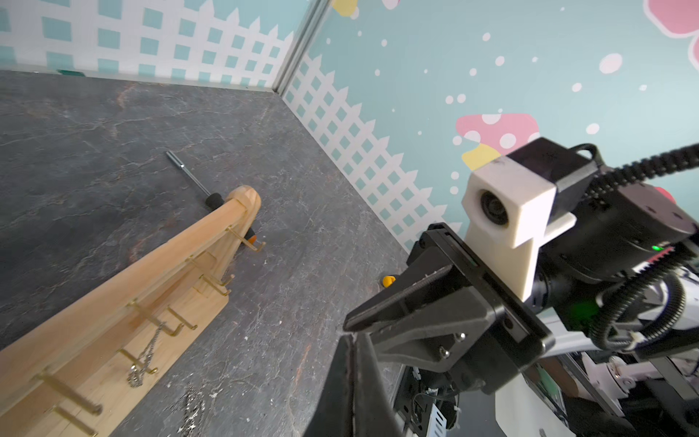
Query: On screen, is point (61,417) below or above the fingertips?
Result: below
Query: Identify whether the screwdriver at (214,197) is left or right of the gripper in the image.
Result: left
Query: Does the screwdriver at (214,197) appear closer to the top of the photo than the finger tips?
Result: yes
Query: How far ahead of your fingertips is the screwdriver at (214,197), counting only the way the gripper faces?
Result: 0.305 meters
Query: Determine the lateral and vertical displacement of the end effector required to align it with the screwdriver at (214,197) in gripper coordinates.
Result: left: 0.226 meters, down: 0.074 meters
